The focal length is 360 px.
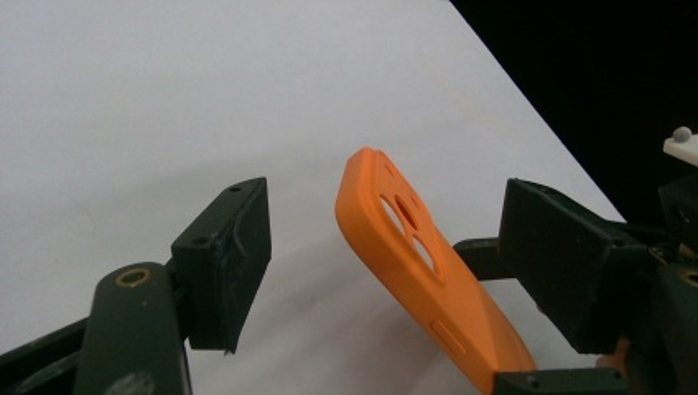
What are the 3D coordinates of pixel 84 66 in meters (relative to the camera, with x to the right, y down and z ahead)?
(-0.157, -0.078, 0.210)

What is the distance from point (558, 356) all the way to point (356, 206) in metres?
0.257

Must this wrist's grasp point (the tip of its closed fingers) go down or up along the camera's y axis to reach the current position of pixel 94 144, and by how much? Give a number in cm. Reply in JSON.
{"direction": "up", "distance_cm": 3.1}

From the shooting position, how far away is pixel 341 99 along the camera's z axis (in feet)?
0.981

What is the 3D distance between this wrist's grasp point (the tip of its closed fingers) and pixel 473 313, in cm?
6.8

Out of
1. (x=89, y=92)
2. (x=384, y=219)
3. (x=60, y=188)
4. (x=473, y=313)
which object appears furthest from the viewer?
(x=89, y=92)

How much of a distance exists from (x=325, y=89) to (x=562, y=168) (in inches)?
11.69

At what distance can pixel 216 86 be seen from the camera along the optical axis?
0.246 metres

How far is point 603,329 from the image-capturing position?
0.075 metres

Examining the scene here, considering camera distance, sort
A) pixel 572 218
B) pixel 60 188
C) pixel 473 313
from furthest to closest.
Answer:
pixel 60 188 → pixel 473 313 → pixel 572 218

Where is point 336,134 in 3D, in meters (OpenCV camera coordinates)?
(-0.009, -0.049, 0.278)

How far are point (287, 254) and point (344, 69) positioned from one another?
18.5 centimetres

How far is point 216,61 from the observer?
257 mm

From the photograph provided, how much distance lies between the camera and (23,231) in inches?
6.35

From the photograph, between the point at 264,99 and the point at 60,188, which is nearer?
the point at 60,188

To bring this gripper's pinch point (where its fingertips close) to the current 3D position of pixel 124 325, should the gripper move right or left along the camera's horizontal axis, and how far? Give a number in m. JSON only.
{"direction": "left", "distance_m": 0.044}

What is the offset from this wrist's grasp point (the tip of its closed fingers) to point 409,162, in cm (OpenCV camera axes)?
(4.1, -3.2, 18.9)

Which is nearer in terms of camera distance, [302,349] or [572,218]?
[572,218]

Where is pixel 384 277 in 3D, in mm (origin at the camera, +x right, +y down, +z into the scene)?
(11, 26, 115)

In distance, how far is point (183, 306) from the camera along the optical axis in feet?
0.217

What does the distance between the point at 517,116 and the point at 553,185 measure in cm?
9.4

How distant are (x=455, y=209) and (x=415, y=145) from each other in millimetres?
66

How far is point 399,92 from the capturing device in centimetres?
34.0

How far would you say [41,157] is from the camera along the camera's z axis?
7.01 inches

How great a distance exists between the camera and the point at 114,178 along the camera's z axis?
7.43 inches

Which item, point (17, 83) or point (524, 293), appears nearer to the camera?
point (17, 83)

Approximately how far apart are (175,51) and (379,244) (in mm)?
218
